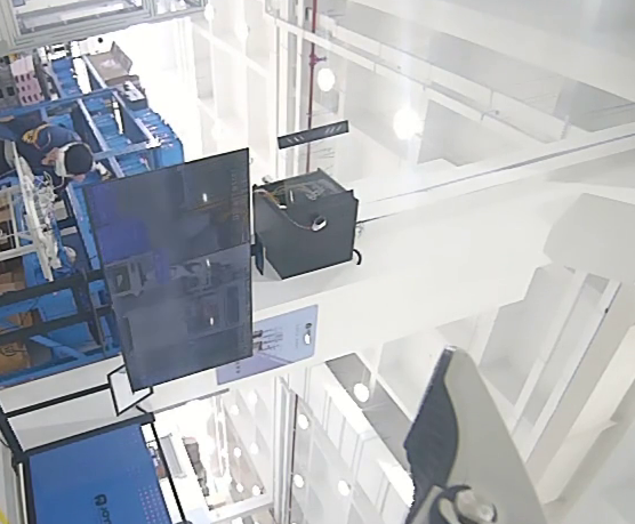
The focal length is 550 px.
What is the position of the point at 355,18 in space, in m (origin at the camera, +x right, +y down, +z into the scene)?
(0.337, -2.308, 5.708)

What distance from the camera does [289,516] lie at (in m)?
7.875

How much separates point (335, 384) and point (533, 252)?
2924mm

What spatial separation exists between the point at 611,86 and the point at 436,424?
15.497ft

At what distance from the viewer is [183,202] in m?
2.317

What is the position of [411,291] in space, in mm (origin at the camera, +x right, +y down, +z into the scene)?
(634, 212, 4044)

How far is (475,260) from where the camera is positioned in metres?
4.148

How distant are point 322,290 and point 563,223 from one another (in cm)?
168.5

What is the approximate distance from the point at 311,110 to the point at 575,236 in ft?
10.573

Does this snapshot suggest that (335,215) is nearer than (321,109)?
Yes

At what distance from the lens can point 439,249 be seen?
3991 mm

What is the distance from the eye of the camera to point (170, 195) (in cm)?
228.6

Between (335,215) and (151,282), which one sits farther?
(335,215)

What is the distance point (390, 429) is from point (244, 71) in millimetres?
4557

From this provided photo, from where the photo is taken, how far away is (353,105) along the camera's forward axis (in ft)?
19.956

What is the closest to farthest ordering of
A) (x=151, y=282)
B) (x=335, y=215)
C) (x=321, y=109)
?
(x=151, y=282) < (x=335, y=215) < (x=321, y=109)

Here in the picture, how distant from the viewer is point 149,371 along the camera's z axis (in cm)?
272.9

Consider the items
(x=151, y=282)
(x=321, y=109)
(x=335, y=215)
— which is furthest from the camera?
(x=321, y=109)

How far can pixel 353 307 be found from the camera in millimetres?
3870

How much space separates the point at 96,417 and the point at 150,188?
2.109 m

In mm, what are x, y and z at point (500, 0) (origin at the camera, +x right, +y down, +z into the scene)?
(1392, -2028, 4920)

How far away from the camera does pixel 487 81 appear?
194.33 inches
